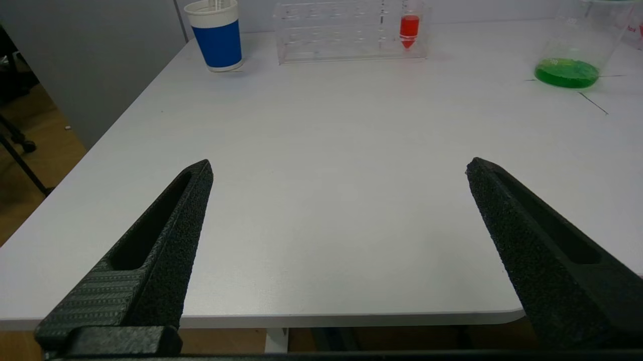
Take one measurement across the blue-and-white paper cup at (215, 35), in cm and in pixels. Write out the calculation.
True size ≈ 6.7 cm
Edges: (195, 37), (239, 33)
Size in the image = √((239 - 195)² + (37 - 33)²) = 44 px
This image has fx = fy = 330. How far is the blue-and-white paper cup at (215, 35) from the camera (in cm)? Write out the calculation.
Distance = focal length · true size / size in the image = 330 · 6.7 / 44 = 50.2 cm
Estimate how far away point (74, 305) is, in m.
0.066
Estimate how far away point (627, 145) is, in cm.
34.0
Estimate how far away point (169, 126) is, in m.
0.421
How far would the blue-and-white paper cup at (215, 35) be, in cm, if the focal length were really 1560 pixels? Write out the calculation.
Distance = focal length · true size / size in the image = 1560 · 6.7 / 44 = 237.5 cm
